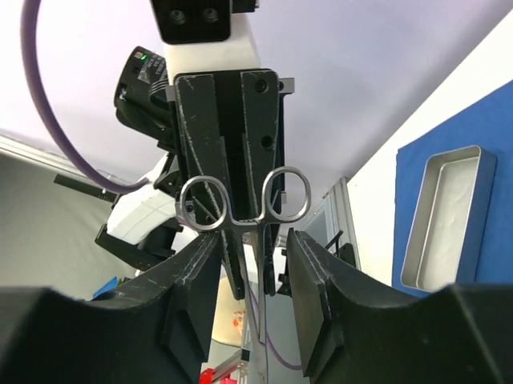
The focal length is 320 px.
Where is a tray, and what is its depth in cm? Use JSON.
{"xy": [450, 220], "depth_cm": 43.5}
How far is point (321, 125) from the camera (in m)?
0.687
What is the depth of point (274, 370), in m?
0.713
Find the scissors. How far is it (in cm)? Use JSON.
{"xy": [255, 226], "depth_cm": 14.3}
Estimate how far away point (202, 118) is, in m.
0.179
